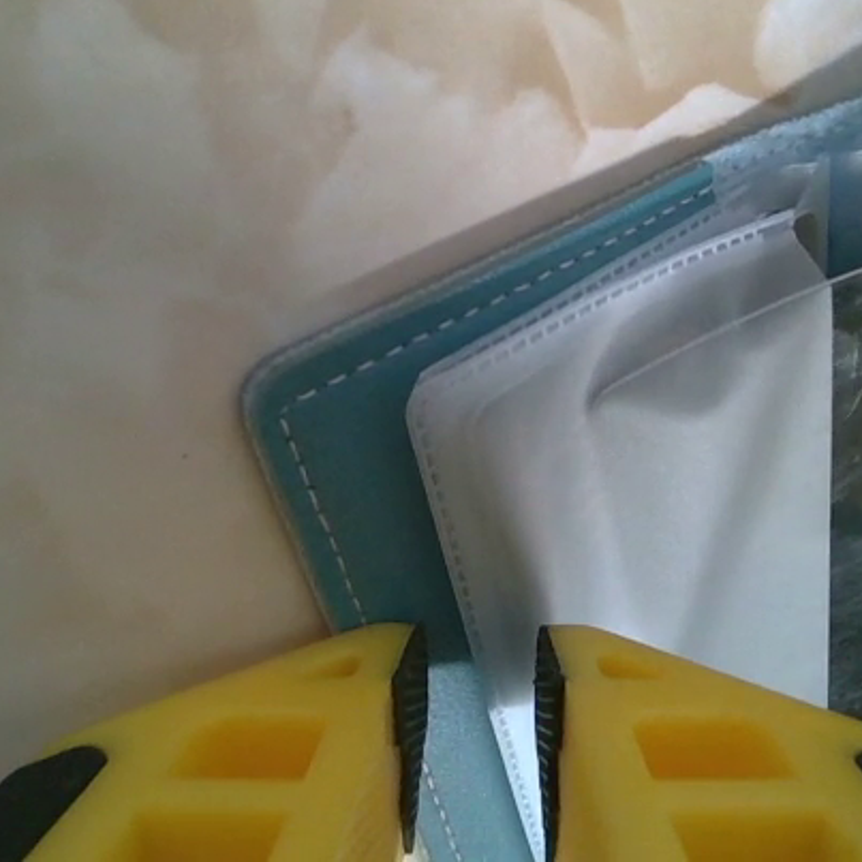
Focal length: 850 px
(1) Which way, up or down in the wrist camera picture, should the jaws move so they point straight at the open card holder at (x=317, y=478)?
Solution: up
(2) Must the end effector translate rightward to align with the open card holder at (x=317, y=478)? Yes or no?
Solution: no
